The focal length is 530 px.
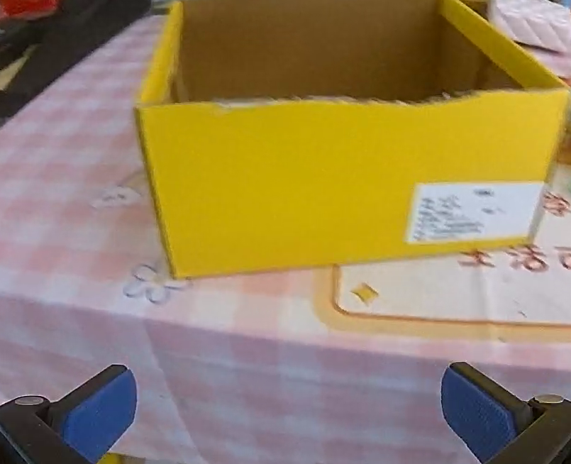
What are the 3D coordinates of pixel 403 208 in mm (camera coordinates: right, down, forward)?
(67, -13, 299)

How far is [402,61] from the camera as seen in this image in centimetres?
45.4

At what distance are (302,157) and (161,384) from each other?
0.175 m

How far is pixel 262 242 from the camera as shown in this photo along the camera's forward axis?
0.305 meters

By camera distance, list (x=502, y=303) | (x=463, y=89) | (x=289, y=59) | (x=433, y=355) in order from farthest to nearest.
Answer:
(x=289, y=59), (x=463, y=89), (x=502, y=303), (x=433, y=355)

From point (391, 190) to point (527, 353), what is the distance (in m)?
0.119

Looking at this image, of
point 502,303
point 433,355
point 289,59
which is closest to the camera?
point 433,355

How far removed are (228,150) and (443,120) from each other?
4.40 inches

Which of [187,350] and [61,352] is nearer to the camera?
[187,350]

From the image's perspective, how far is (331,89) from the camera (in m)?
0.468

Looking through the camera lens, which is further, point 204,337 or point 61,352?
point 61,352

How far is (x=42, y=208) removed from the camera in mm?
381

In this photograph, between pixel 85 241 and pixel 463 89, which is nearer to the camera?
pixel 85 241

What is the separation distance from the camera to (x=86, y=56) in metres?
0.653

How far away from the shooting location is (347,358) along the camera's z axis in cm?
27.9

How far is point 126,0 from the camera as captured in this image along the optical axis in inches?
29.32

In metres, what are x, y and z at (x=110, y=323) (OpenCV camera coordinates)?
(-0.106, 0.055, 0.305)

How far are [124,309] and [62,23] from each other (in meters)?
0.529

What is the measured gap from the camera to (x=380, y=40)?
1.445ft

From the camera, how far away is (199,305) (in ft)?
0.994

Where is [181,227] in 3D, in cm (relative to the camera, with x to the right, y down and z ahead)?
(-5.8, -0.3, 29.2)

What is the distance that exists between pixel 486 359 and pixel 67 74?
0.566 meters

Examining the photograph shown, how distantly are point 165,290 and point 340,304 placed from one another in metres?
0.104
